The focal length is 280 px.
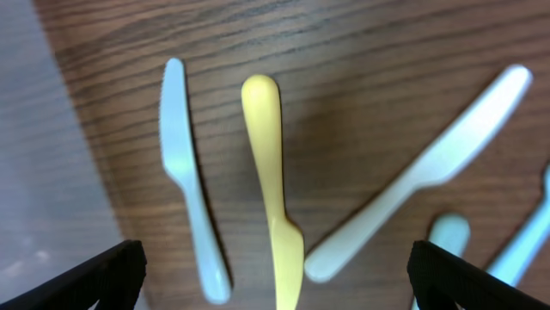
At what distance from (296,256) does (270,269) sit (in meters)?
0.024

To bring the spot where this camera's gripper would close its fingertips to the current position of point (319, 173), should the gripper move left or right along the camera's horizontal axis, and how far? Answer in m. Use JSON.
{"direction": "right", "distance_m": 0.031}

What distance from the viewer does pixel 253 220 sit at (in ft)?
0.645

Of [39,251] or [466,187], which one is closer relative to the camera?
[466,187]

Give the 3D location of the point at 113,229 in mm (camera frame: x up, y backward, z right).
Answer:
(-57, -211, -122)

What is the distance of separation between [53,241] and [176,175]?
12.5 cm

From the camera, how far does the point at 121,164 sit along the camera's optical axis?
0.196 meters

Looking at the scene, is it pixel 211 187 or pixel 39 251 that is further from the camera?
pixel 39 251

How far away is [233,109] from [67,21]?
0.117 meters

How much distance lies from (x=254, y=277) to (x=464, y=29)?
20.9cm

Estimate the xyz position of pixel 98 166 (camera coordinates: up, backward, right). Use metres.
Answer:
(-0.009, -0.198, -0.124)

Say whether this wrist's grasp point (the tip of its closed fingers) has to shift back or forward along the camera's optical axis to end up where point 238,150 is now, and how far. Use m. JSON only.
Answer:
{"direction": "forward", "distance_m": 0.089}

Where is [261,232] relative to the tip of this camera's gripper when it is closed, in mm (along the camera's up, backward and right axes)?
(-21, -104, -8)

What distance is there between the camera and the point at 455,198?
0.177 m

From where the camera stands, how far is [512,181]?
17.1 cm

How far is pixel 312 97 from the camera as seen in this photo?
0.170 m

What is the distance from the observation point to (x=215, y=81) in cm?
17.3

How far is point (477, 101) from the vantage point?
0.525ft

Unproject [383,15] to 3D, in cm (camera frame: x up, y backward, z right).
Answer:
(7.6, -15.3, 6.2)

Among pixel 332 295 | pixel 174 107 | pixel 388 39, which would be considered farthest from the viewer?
pixel 332 295

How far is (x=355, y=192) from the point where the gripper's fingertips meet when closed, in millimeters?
105

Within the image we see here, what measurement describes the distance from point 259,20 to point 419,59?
94 mm

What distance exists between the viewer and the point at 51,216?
0.702ft

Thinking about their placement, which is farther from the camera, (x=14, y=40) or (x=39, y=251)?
(x=39, y=251)

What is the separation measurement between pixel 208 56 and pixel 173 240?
0.135m

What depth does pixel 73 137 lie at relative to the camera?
194mm

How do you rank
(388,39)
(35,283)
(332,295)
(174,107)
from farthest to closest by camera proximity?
(35,283) → (332,295) → (174,107) → (388,39)
